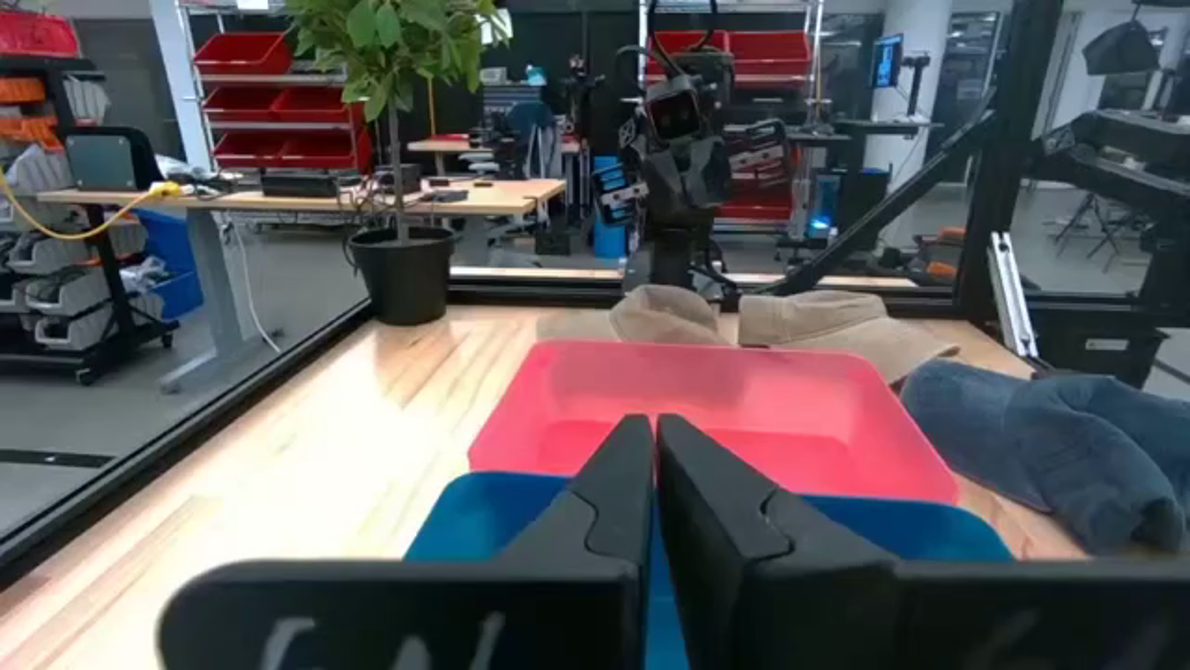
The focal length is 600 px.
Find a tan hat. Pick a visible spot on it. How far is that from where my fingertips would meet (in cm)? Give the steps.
Where the fingertips would meet: at (655, 446), depth ≈ 11.0 cm
Tan hat: at (820, 319), depth ≈ 62.7 cm
Ahead = object depth − fingertip depth = 62.7 − 11.0 = 51.7 cm
Right of the fingertips ≈ 22.1 cm
Down from the fingertips ≈ -4.2 cm
Straight-line distance = √(ahead² + right² + down²) = √(51.7² + 22.1² + (-4.2)²) = 56.4 cm
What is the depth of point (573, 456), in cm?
44.6
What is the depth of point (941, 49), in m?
4.040
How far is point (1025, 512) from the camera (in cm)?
38.4
